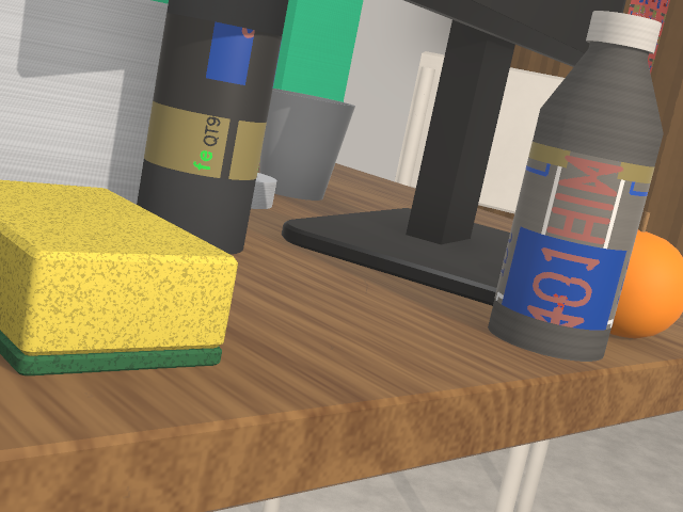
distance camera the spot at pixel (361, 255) about 0.520 m
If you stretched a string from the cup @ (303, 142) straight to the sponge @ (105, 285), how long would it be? about 0.443 m
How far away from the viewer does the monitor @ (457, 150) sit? about 0.575 m
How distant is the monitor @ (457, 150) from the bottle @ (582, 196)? about 0.184 m
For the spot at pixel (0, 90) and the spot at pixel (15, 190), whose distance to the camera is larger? the spot at pixel (0, 90)
